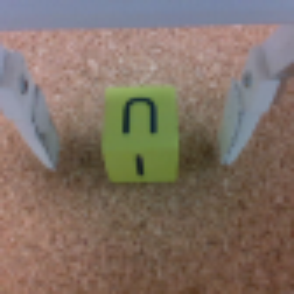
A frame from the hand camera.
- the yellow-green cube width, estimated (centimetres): 3.3
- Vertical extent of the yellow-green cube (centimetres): 3.5
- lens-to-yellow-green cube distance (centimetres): 16.6
